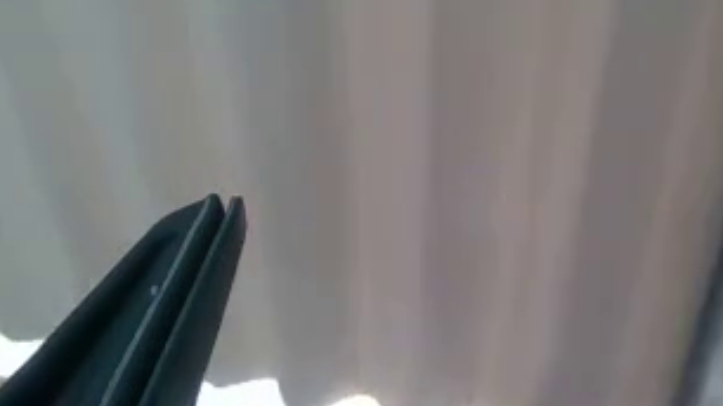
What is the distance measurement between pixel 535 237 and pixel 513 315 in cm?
12.6

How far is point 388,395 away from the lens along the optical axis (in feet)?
3.537

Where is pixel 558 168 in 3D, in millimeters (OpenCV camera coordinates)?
(207, -36, 778)

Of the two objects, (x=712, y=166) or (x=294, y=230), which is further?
(x=294, y=230)

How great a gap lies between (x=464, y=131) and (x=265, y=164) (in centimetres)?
24.1

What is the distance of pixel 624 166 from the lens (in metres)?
0.751

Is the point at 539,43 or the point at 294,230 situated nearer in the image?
the point at 539,43

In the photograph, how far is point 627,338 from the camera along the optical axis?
881 mm

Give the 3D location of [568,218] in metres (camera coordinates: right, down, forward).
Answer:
(0.226, 0.016, 0.807)

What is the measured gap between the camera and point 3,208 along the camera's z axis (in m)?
1.101

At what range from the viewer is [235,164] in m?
0.910

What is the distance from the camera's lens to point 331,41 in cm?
78.7

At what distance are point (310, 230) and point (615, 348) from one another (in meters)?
0.400

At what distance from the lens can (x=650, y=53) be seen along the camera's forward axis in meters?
0.681

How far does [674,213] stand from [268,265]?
1.659 ft

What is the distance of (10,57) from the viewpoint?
0.936m

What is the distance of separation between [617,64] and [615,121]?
6.0 cm

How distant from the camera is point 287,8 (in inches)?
30.77

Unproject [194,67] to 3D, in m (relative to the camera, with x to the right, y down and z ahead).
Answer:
(-0.171, -0.143, 0.848)

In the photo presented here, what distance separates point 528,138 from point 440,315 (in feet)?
0.931
